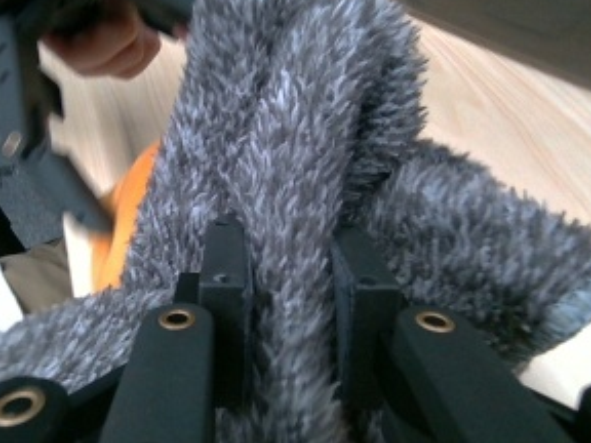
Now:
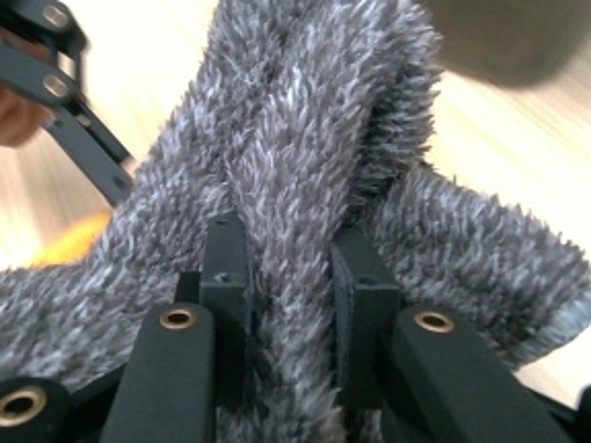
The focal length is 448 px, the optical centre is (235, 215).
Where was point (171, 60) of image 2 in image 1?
hidden
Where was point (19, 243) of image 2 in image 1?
hidden
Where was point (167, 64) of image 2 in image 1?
hidden
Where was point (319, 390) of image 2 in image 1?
moved
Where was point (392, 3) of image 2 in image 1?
moved
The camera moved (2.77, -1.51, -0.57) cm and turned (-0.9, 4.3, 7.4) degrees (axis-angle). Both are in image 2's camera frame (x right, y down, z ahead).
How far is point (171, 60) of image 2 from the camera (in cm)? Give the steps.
In image 1: hidden, so can't triangulate
Depth ≈ 33.7 cm
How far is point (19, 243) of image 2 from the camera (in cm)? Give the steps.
In image 1: hidden, so can't triangulate
Depth ≈ 28.2 cm
